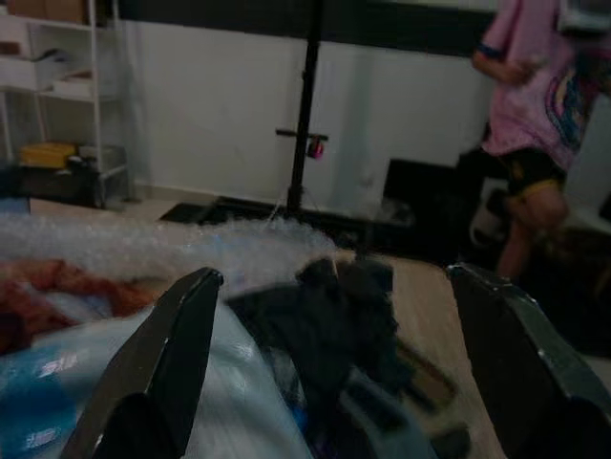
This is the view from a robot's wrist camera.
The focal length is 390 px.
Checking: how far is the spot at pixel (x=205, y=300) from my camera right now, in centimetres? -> The spot at pixel (x=205, y=300) sits about 9.6 cm away.
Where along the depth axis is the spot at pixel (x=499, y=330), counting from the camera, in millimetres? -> The camera is 83 mm from the spot at pixel (x=499, y=330).
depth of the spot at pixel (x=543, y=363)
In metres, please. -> The spot at pixel (x=543, y=363) sits about 0.070 m away.
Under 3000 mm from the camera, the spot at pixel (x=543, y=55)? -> yes
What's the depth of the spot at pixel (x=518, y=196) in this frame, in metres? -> The spot at pixel (x=518, y=196) sits about 1.319 m away.
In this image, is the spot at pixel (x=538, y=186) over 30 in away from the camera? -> yes
